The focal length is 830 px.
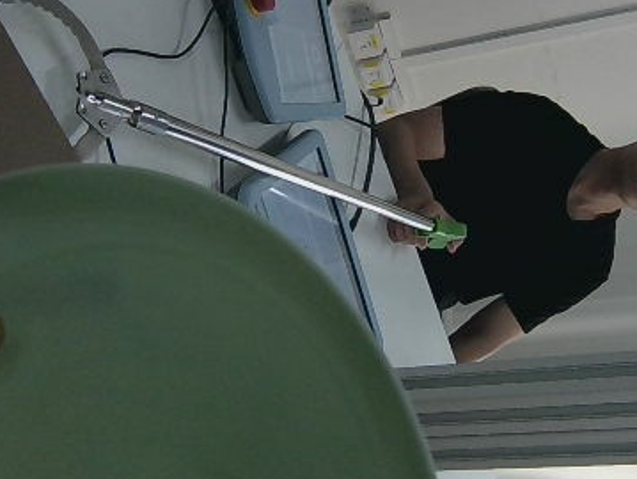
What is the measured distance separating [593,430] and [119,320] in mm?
308

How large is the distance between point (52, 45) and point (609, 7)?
195.1cm

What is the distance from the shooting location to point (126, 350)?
231 millimetres

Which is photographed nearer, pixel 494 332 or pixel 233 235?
pixel 233 235

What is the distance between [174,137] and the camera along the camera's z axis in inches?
27.44

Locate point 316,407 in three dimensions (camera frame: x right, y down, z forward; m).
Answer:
(0.000, 0.043, 0.216)

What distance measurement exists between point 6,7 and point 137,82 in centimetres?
14.7

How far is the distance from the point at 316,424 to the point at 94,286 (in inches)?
2.77

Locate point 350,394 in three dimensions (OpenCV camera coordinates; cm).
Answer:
(0.8, 3.9, 21.3)

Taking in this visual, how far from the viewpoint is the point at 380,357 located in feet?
0.69

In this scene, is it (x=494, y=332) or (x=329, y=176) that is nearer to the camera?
(x=329, y=176)

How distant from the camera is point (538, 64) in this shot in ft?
7.78

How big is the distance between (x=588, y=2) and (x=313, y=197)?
162.4 cm

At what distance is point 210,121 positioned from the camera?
2.650ft

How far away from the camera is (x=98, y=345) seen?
0.758 ft

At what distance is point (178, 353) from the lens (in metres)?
0.23

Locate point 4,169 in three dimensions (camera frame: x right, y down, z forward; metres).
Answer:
(-0.154, -0.035, 0.422)

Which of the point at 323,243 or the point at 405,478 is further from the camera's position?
the point at 323,243

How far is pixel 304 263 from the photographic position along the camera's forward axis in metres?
0.21

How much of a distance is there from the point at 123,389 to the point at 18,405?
27 millimetres

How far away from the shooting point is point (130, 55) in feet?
2.32

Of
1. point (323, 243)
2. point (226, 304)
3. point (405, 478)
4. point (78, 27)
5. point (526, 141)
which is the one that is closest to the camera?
point (405, 478)

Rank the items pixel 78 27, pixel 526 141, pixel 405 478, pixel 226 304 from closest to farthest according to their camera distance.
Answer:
pixel 405 478, pixel 226 304, pixel 78 27, pixel 526 141
